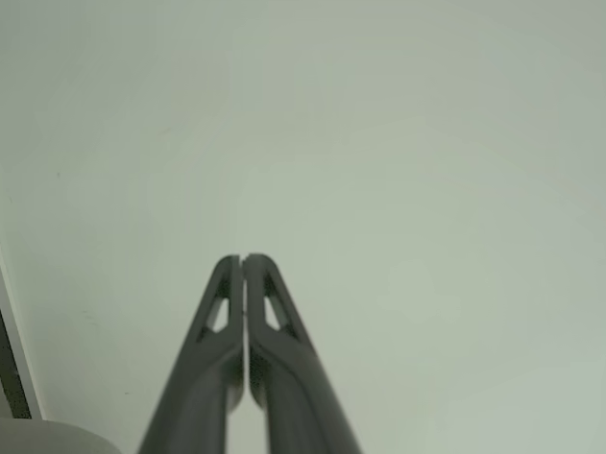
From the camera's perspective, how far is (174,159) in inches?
27.50

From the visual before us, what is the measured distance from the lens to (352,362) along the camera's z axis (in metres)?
0.904

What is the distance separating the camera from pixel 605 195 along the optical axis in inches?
31.38

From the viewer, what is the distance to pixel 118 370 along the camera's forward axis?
868 mm

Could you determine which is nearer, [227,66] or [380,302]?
[227,66]

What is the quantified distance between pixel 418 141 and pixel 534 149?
176mm

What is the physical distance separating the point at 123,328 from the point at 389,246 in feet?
1.619

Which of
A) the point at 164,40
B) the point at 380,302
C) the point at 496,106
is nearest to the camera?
the point at 164,40

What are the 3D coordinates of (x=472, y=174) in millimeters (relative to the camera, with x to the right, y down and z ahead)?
(255, -81, 760)

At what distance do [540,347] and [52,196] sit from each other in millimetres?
904

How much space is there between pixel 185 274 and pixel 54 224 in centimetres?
23.3

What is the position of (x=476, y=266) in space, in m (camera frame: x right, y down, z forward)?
(0.289, 0.066, 0.835)

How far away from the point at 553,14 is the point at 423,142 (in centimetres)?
22.9

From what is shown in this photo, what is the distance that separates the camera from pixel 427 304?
0.861m

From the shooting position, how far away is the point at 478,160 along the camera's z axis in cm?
75.1

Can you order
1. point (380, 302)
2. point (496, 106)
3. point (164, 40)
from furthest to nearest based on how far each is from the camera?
point (380, 302) → point (496, 106) → point (164, 40)

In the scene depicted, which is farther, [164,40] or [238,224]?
[238,224]

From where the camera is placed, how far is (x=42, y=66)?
61.8 centimetres

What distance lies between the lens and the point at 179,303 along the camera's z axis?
813 millimetres

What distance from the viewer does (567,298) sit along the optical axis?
0.881m

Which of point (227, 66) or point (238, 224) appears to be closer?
point (227, 66)

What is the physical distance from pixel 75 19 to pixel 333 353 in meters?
0.697

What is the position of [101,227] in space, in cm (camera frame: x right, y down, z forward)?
(-32.9, 0.1, 73.5)
